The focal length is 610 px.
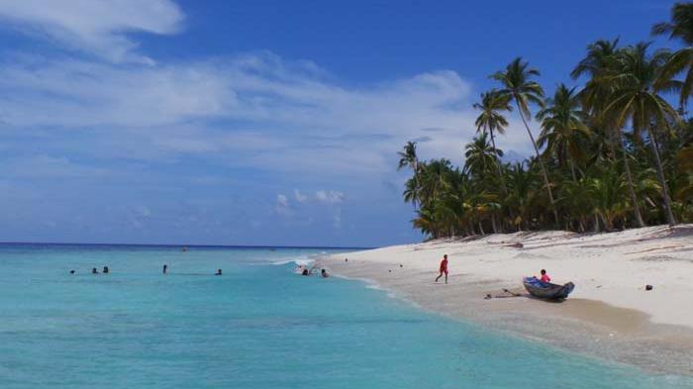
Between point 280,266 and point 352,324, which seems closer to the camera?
point 352,324

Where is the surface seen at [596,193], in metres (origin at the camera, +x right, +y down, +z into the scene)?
(18.97, -0.08, 46.41)

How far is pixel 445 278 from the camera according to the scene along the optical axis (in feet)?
95.5

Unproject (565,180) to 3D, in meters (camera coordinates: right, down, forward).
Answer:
(20.45, -1.29, 57.03)

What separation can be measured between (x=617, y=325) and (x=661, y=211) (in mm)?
41254

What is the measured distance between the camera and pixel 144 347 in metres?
15.6

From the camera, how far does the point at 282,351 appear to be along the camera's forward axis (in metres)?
14.9

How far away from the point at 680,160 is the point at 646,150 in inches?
1113

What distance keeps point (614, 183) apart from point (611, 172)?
87 centimetres

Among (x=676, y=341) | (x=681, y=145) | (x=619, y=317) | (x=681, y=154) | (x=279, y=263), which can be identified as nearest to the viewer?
(x=676, y=341)

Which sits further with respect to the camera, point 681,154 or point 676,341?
point 681,154

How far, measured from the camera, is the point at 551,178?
61500 millimetres

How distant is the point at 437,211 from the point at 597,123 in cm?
3403

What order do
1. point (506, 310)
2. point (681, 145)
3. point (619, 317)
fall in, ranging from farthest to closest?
point (681, 145), point (506, 310), point (619, 317)

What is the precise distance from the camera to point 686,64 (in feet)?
109

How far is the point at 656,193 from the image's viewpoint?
161 ft

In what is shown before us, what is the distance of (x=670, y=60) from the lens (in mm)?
33969

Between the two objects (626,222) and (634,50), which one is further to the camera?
(626,222)

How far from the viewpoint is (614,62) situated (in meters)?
42.9

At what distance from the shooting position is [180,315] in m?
22.5

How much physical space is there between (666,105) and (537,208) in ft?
90.9

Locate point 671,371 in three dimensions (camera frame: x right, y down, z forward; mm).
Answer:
(5996, 3267, 11273)

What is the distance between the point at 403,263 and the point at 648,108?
69.5 feet
